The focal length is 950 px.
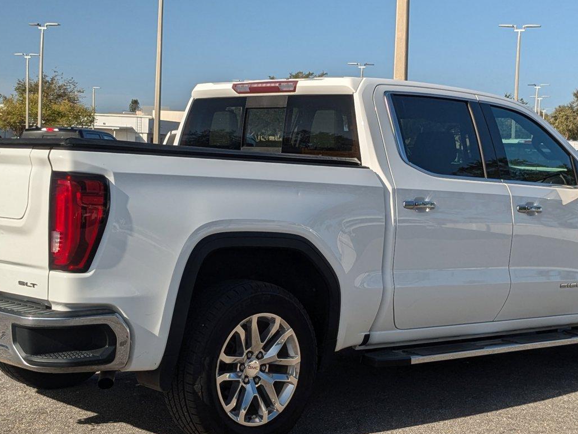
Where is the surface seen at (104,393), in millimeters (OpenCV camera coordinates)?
(-1127, 1076, 5756)

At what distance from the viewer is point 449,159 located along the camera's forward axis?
5733 mm

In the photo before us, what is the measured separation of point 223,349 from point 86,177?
1099 millimetres

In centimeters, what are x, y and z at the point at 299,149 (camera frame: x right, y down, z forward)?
(6, -41, 578)

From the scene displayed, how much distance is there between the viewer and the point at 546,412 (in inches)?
224

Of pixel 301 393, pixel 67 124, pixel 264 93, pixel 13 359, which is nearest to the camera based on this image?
pixel 13 359

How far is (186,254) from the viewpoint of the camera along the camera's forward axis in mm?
4365

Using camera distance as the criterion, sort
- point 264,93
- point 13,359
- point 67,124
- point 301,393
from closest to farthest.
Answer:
point 13,359, point 301,393, point 264,93, point 67,124

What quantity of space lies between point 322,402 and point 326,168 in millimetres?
1561

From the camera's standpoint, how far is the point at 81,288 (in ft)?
13.3

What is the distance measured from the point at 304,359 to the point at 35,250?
4.97 feet

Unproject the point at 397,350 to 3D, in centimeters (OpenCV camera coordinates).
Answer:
(63, 77, 550)

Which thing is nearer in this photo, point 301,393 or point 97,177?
point 97,177

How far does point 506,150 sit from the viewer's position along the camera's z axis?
6.11m

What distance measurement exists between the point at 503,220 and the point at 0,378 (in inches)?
131

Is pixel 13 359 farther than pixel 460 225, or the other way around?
pixel 460 225

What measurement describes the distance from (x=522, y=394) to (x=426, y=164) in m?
1.72

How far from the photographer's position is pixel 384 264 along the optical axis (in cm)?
522

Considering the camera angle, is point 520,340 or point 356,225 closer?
point 356,225

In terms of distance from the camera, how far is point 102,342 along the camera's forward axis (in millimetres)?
4135

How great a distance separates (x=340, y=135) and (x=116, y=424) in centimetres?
206

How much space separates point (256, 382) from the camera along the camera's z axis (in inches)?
187

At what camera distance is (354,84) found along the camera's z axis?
5.48 metres
